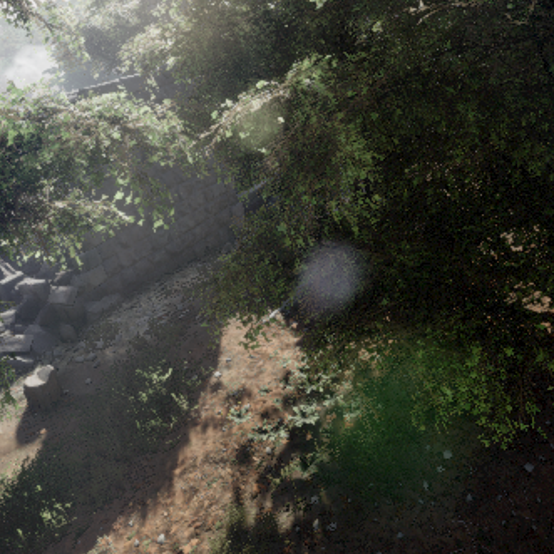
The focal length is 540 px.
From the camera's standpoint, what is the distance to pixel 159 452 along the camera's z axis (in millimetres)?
8539

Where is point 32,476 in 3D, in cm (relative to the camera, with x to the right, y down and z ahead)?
(-327, 256, 780)

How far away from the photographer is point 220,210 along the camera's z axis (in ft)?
49.4

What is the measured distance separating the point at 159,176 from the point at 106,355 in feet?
15.4

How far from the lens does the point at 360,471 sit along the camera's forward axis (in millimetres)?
7381

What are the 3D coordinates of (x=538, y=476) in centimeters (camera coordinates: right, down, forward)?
(323, 237, 704)

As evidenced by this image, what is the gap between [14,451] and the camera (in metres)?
8.96

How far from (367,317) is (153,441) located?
4990mm

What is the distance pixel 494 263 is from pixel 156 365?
6.31m

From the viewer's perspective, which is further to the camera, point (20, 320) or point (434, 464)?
point (20, 320)

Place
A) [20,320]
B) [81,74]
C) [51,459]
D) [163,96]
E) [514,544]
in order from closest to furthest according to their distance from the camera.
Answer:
[514,544], [51,459], [20,320], [163,96], [81,74]

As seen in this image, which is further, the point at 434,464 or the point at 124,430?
the point at 124,430

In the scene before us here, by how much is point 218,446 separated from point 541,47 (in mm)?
6944

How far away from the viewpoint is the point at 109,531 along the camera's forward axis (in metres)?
7.65

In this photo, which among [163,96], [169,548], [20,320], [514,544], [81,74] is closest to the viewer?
[514,544]

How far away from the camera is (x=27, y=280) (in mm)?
12330

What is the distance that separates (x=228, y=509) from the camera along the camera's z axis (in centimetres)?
751

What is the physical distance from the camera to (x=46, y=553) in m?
7.46

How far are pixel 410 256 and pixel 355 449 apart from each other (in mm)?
3314

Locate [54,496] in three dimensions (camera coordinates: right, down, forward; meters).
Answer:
(-3.06, 2.91, 8.08)

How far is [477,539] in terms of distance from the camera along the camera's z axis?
665 centimetres

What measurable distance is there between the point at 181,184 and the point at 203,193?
812 millimetres
